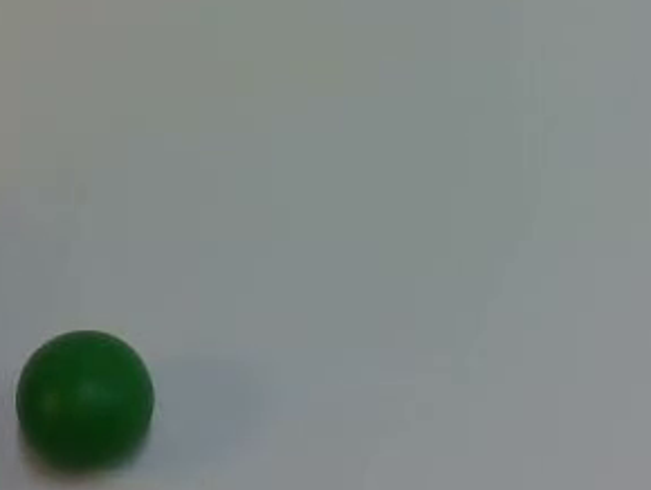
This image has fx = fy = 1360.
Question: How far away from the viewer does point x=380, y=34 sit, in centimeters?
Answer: 57.4 cm

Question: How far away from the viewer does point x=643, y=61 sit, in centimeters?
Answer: 55.4 cm

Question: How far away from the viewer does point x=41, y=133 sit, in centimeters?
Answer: 54.7 cm

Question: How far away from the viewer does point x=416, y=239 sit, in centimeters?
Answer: 50.1 cm

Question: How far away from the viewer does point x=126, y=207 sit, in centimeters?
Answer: 51.8 cm

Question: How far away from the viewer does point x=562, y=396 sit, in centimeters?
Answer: 45.4 cm

